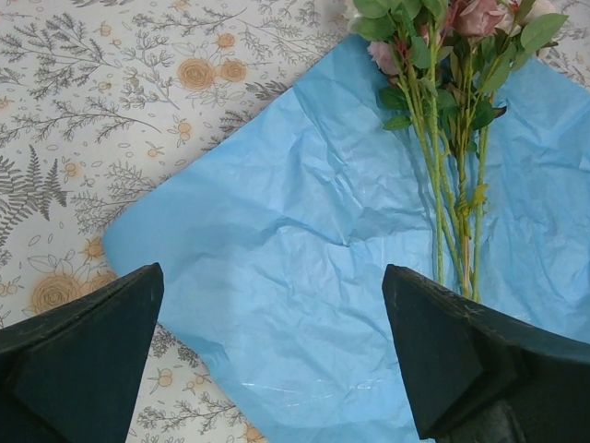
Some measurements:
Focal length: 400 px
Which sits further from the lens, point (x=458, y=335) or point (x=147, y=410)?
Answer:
Point (x=147, y=410).
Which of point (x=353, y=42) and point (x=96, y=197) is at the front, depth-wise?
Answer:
Point (x=96, y=197).
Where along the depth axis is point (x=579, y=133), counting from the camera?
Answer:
Roughly 49.4 cm.
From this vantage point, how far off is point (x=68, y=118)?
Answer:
Roughly 38.3 cm.
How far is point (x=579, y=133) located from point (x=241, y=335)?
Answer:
Roughly 46.9 cm.
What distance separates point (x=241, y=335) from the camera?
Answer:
Roughly 34.9 cm.
